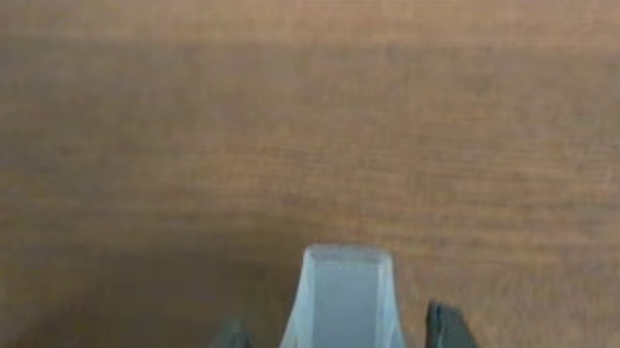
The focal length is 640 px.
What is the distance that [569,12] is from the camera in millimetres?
302

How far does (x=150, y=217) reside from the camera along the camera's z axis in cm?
27.4

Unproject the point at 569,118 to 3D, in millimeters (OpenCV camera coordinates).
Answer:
(114, -24, 279)

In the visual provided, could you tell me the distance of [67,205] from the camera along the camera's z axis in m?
0.279

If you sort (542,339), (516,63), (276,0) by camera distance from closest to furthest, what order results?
(542,339)
(516,63)
(276,0)

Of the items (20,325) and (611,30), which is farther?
(611,30)

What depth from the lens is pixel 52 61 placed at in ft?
1.019

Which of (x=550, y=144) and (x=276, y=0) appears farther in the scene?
(x=276, y=0)

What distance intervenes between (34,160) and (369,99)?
155mm

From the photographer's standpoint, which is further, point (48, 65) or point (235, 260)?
point (48, 65)

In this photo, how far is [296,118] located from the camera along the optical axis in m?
0.288

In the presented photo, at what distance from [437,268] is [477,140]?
6.0 cm

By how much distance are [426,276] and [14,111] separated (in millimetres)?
203

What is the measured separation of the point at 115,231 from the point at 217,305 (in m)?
0.056

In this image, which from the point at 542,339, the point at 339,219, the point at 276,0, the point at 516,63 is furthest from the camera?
the point at 276,0

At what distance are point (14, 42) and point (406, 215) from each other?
0.213 metres

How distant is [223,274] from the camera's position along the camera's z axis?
0.261 meters

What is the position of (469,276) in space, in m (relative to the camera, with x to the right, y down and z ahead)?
(0.062, 0.040, 0.255)

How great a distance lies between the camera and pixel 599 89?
284 millimetres

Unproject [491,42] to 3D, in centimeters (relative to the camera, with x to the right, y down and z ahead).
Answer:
(8.5, -6.2, 29.8)

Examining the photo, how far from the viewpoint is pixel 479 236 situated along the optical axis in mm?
260

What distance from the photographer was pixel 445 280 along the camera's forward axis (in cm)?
25.4

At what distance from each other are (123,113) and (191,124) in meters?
0.034
